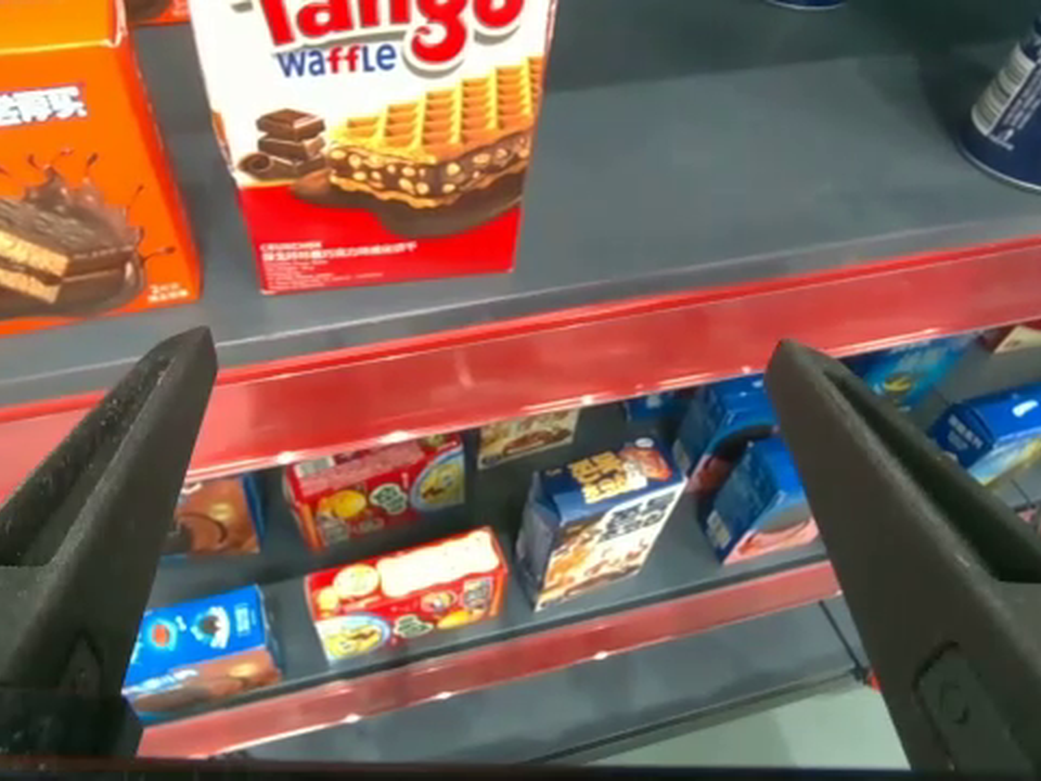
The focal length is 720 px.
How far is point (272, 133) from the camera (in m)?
0.207
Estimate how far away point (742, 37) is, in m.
0.396
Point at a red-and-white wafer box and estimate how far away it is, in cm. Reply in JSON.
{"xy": [374, 131], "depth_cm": 21.3}
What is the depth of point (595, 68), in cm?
36.8
